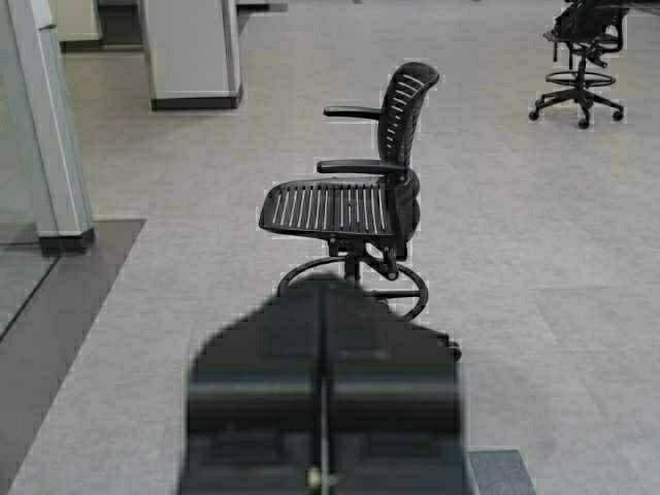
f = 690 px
real distance the spot at [93, 258] to the spot at [182, 121] (feet): 6.7
the spot at [598, 396] depth from viewpoint (feet): 6.5
the spot at [572, 221] or the spot at [493, 322] in front: spot at [493, 322]
viewer distance to the spot at [183, 105] (feet): 16.1
the spot at [139, 469] distance from the spot at [598, 396] (feet): 4.3
measured depth of the spot at [182, 121] (feet): 15.3
the spot at [139, 469] depth from viewpoint (feet): 5.8
d(the spot at [183, 105], the spot at [493, 322]) (feet): 10.8
